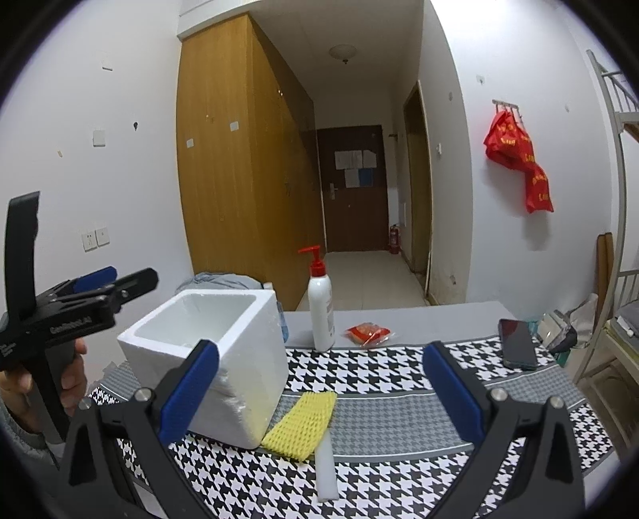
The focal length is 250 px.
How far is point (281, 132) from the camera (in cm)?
185.8
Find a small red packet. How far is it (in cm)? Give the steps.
Location: (367, 334)
Edge pixels: (353, 341), (386, 328)
Apparent size = sqrt((386 - 353)^2 + (341 - 328)^2) = 35 px
True size: about 6.9 cm
Depth = focal length * true size / apparent size = 250 * 6.9 / 35 = 49.3 cm
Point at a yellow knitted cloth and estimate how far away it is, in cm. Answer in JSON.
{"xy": [298, 433], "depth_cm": 25.8}
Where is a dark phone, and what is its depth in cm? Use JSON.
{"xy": [518, 346], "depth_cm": 34.2}
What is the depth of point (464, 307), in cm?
53.7
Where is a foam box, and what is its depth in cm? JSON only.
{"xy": [236, 409], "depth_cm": 22.1}
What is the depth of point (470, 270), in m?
1.230
